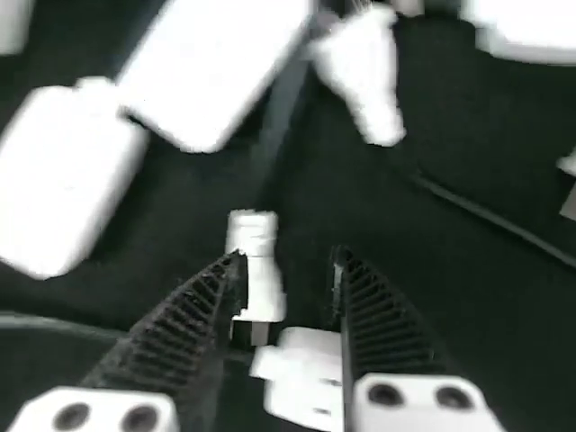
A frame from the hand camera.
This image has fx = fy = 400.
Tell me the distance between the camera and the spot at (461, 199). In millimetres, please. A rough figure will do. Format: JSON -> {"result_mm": 145}
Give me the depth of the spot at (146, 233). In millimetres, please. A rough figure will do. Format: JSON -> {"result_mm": 143}
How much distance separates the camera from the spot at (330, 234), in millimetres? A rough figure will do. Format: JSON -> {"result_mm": 146}
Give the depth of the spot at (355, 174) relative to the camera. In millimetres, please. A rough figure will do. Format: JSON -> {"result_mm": 142}
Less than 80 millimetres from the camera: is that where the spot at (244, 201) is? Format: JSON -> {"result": false}
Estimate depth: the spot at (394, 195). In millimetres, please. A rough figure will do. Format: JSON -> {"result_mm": 144}
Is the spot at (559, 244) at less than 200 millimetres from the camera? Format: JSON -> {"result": true}
